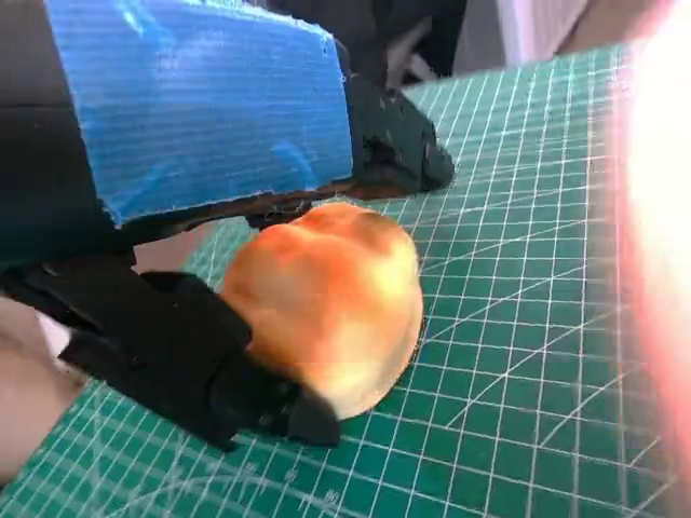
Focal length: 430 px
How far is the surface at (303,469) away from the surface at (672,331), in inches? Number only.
4.6

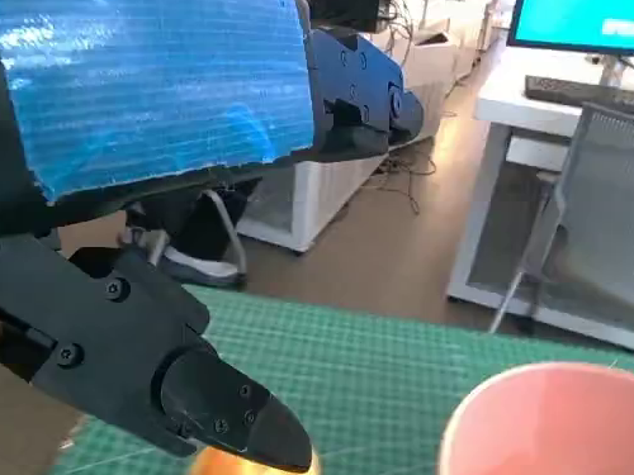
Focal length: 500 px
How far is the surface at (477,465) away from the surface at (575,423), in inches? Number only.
2.6

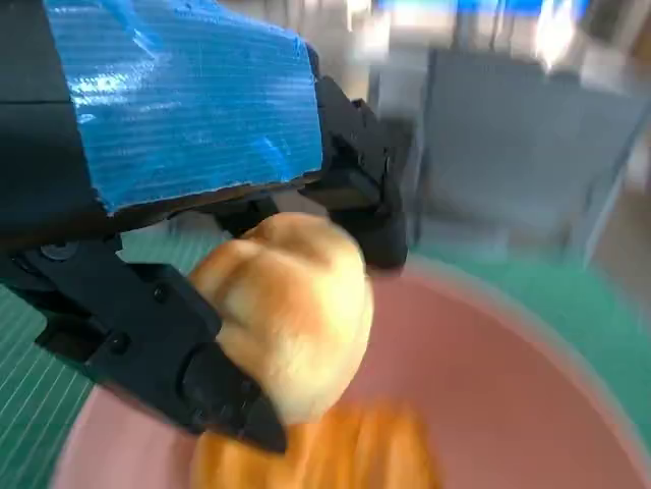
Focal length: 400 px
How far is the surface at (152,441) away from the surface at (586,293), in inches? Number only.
15.5

